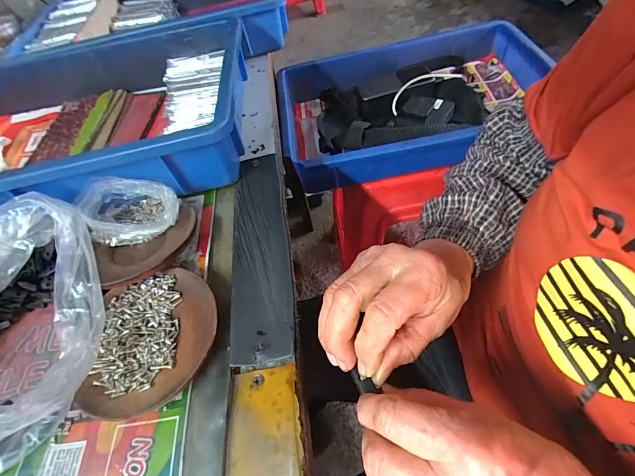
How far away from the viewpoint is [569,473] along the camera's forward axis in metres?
0.147

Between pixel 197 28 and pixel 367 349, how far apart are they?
0.497 m

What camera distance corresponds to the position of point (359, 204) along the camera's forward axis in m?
0.564

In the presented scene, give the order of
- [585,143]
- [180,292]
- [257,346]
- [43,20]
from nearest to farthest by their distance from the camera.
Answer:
[585,143] < [257,346] < [180,292] < [43,20]

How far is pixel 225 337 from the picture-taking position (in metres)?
0.260

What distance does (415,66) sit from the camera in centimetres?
63.8

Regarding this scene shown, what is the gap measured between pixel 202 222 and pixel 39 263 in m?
0.157

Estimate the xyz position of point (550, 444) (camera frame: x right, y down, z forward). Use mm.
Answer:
(111, 98, 159)

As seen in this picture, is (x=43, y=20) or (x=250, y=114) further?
(x=43, y=20)

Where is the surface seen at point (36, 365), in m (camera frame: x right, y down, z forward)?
(-0.231, 0.105, 0.274)

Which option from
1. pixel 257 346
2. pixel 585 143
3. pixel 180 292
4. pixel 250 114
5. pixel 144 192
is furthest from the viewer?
pixel 250 114

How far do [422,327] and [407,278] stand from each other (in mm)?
39

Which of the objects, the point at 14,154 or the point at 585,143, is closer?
the point at 585,143

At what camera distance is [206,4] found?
28.78 inches

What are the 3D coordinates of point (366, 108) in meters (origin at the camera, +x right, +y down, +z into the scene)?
(0.094, -0.245, 0.632)

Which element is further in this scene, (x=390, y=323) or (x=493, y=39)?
(x=493, y=39)

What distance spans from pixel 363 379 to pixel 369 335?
3.6 centimetres

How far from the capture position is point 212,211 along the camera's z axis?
1.145 ft

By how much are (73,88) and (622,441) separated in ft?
2.392

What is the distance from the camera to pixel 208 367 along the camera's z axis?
0.809ft

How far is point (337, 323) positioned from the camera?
0.194m

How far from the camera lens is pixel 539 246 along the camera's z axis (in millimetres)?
234

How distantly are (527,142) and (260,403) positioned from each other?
12.63 inches
